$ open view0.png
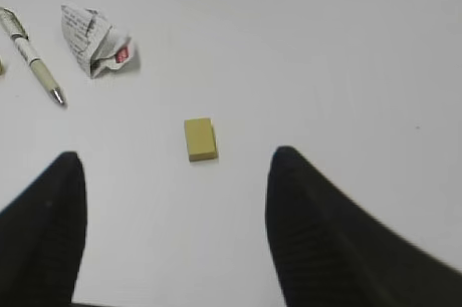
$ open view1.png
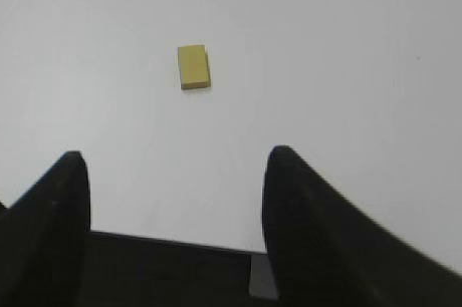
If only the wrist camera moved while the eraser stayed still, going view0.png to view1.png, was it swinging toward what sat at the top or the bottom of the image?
The bottom
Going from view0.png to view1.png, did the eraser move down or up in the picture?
Up
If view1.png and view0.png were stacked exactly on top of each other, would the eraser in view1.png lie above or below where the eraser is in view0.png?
Above
